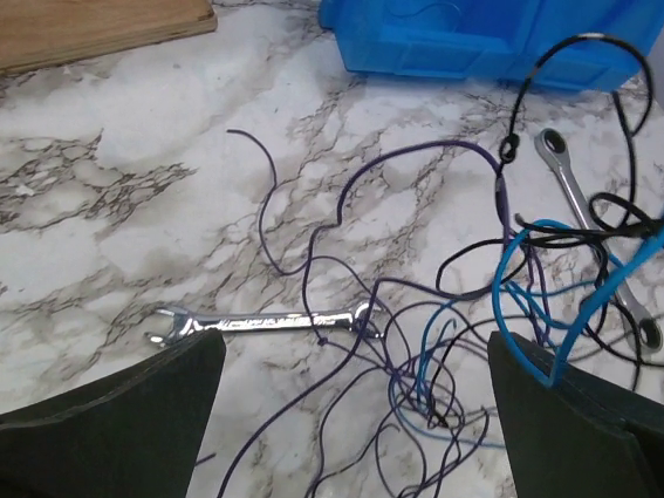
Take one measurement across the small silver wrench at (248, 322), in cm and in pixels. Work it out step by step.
Real span ≈ 11.6 cm
Edge pixels: (172, 325), (361, 318)
Apparent span = √((361 − 172)² + (325 − 318)²) = 189 px
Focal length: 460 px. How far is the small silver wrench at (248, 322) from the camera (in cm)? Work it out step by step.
Distance = focal length × real span / apparent span = 460 × 11.6 / 189 = 28.2 cm
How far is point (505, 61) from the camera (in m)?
0.393
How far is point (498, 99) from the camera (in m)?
0.443
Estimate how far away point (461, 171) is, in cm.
39.2
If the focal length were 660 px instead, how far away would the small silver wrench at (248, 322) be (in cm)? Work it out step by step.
Distance = focal length × real span / apparent span = 660 × 11.6 / 189 = 40.5 cm
